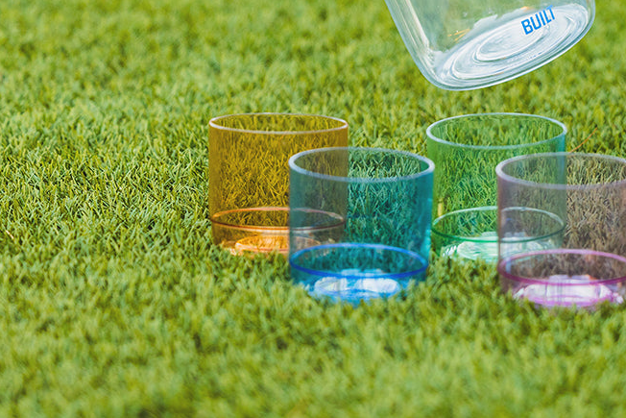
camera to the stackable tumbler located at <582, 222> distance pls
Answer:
100.9 centimetres
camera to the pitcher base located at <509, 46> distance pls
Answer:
107.5 centimetres
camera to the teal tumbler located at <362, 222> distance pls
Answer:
102.2 centimetres
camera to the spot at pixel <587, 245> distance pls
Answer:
102.1 centimetres
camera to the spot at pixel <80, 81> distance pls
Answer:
143.3 centimetres
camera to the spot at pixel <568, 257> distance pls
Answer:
102.0 centimetres
